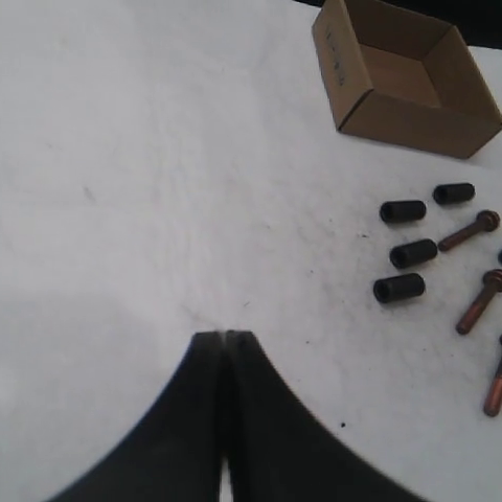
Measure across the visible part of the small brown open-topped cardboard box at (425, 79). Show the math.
Actual size ≈ 16.7 cm
Edges: (319, 57), (491, 94)
Size in pixels = √((491 - 319)² + (94 - 57)²) = 176 px
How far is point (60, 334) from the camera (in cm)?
27.3
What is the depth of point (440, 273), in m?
0.405
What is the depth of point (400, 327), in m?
0.359
